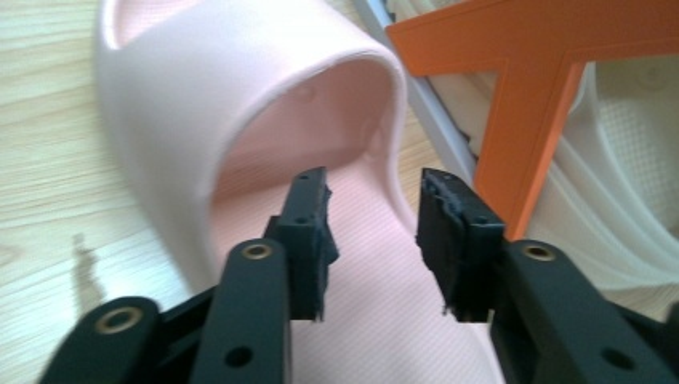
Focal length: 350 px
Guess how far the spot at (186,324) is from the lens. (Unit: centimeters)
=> Looks like 6.6 cm.
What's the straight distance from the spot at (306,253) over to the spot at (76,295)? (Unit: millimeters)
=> It comes to 110 mm.
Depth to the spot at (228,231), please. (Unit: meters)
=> 0.151 m, roughly.
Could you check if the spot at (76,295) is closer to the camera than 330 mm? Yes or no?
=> yes
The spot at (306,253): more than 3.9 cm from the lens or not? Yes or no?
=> yes
